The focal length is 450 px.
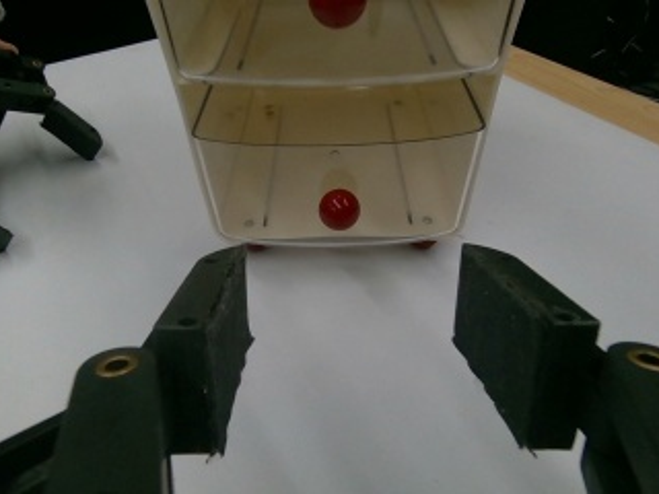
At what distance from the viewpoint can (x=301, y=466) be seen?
0.554 feet

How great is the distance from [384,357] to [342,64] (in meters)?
0.12

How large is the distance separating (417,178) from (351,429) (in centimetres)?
11.1

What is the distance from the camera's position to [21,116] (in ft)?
1.17

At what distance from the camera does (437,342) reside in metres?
0.20

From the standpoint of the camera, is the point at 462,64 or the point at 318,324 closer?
the point at 462,64

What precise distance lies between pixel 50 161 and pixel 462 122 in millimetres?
284

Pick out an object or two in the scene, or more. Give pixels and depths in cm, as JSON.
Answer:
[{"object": "bottom drawer", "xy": [338, 192], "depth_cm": 20.0}]

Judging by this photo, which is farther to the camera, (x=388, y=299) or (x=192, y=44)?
(x=388, y=299)

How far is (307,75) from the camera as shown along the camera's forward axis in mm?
167

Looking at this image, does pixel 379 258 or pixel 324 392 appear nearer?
pixel 324 392

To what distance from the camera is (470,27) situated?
0.516 ft

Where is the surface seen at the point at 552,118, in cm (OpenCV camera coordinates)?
(16.6, -9.6, 33.7)

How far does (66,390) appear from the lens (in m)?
0.19

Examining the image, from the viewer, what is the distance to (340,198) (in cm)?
19.9

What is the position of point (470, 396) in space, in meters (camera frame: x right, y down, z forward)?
(0.058, 0.062, 0.188)

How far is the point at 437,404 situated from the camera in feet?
0.61

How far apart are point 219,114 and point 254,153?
0.02 metres
